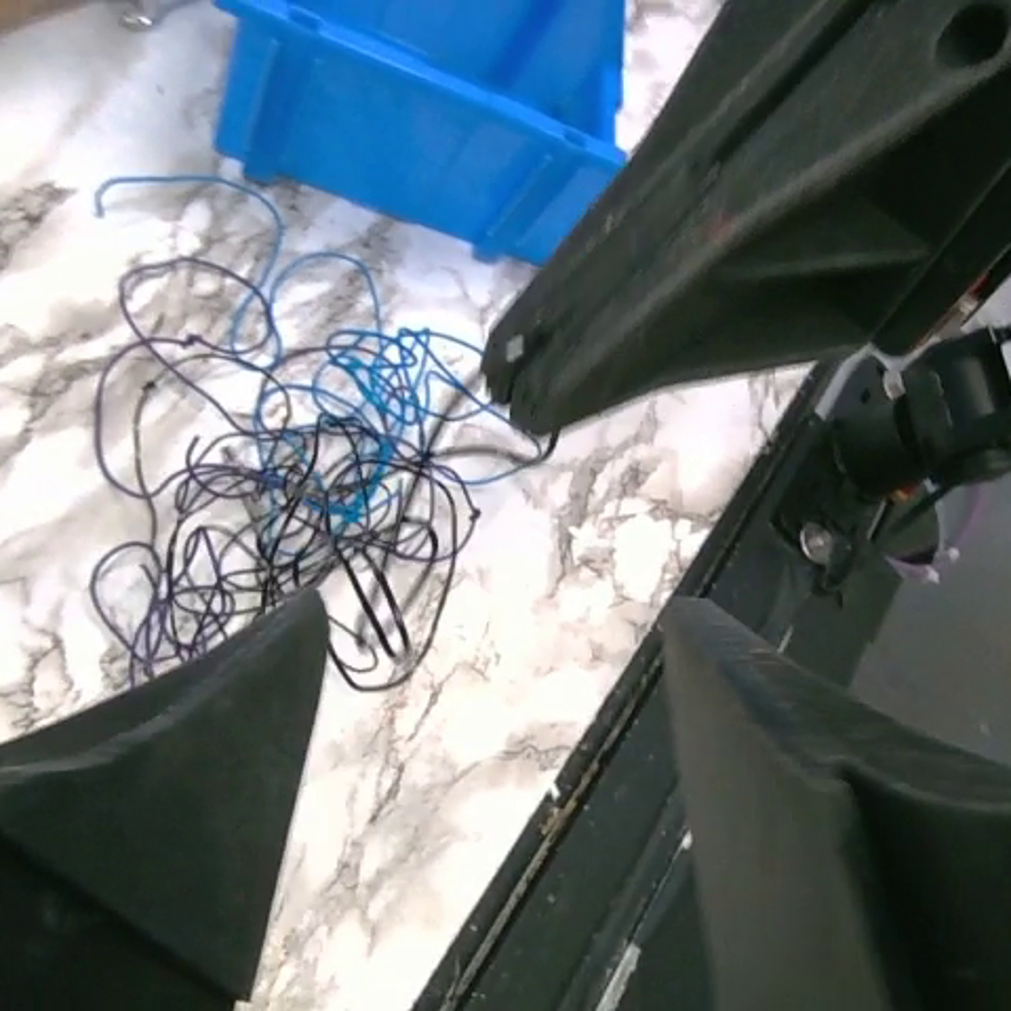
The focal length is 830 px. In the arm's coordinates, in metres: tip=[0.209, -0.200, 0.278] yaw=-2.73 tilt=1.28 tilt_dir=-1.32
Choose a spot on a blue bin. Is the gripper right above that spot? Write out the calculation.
Blue bin: at (335, 110)
Going straight down, the gripper lands at: (252, 745)
Offset right in the picture ≈ -0.008 m, ignoring height (the point only appears right of the landing spot because of the viewpoint)
Offset up in the picture ≈ 0.290 m
Picture right, in the arm's axes = (cos(yaw), sin(yaw)) = (cos(-2.73), sin(-2.73)) = (-0.916, -0.400)
Picture up, in the arm's axes = (-sin(yaw), cos(yaw)) = (0.400, -0.916)
Move = offset right * picture right + offset up * picture up = -0.008 * (-0.916, -0.400) + 0.290 * (0.400, -0.916) = (0.123, -0.262) m
Target = tip + move = (0.209, -0.200) + (0.123, -0.262) = (0.332, -0.462) m
Length of the move = sqrt(0.123^2 + (-0.262)^2) = 0.289 m
Lined up (within 0.02 m)? 0.289 >= 0.02, so no
